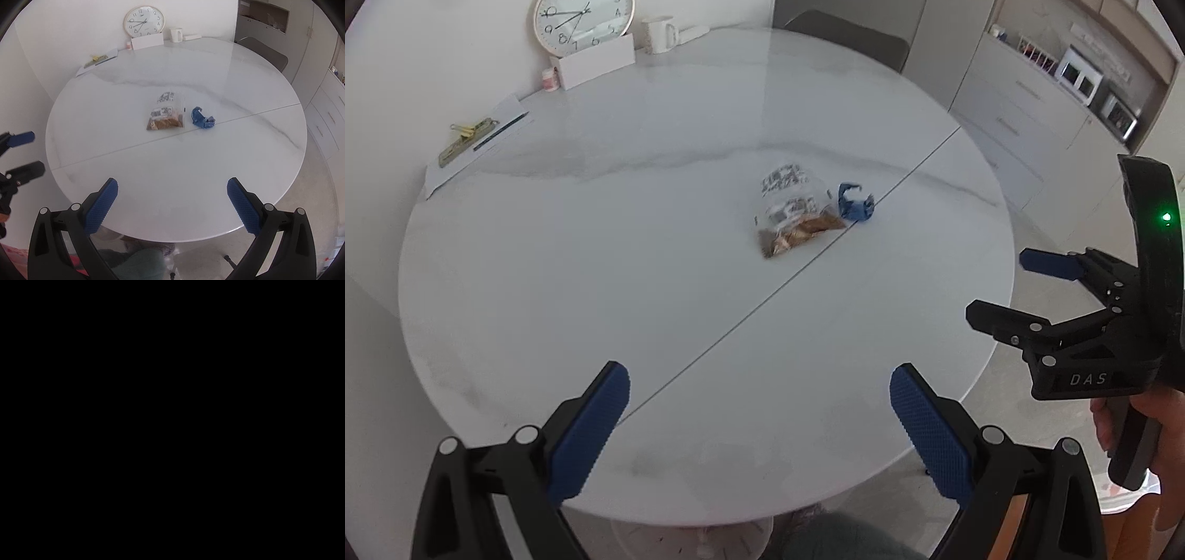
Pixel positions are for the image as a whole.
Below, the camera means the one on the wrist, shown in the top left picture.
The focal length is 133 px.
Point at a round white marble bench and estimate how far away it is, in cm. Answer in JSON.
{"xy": [237, 172], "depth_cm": 26.6}
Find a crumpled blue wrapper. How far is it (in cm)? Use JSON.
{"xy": [202, 120], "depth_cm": 32.1}
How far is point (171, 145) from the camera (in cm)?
31.1
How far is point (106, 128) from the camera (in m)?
0.352
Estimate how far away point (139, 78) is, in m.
0.468
